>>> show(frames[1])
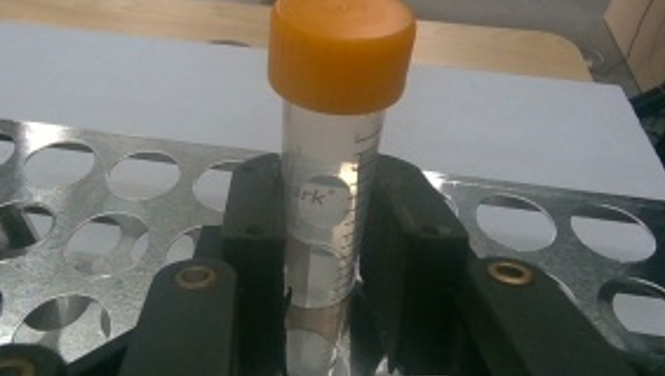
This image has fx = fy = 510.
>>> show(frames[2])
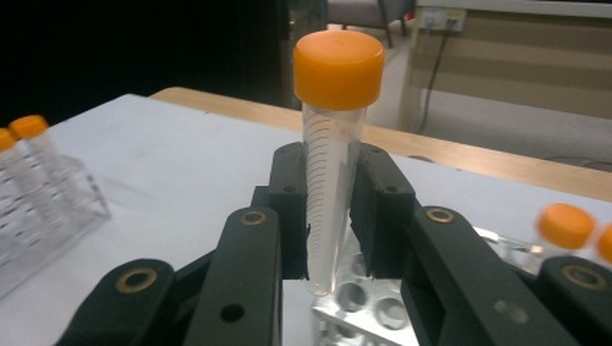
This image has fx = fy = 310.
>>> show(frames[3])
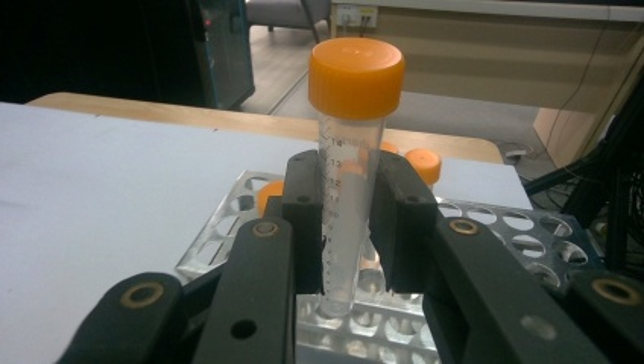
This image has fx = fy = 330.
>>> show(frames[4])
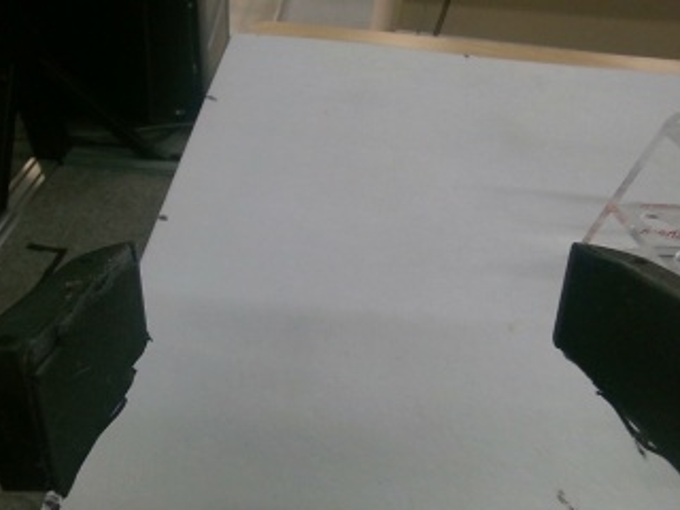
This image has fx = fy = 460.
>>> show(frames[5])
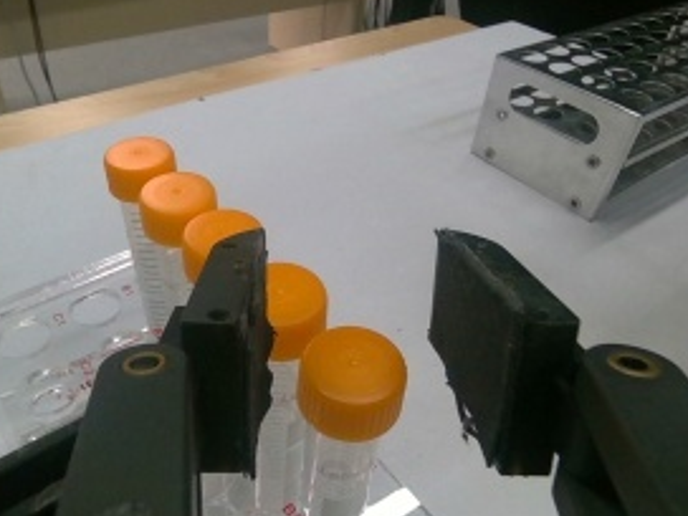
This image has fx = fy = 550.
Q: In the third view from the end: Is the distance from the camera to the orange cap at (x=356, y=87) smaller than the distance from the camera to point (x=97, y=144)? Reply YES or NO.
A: YES
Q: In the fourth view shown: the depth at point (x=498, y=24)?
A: About 147.4 cm from the camera.
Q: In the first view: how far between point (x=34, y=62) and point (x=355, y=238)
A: 28.3 cm or so.
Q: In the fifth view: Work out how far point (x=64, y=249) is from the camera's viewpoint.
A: Its depth is about 30.0 cm.
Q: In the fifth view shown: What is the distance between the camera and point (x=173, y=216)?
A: I'd say 13.9 cm.
